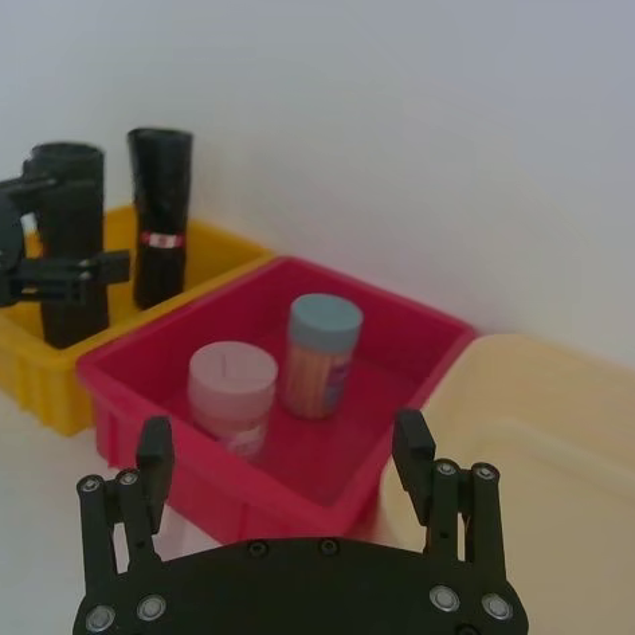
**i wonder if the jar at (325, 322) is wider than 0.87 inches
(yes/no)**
Yes.

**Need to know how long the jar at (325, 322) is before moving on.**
About 3.5 inches.

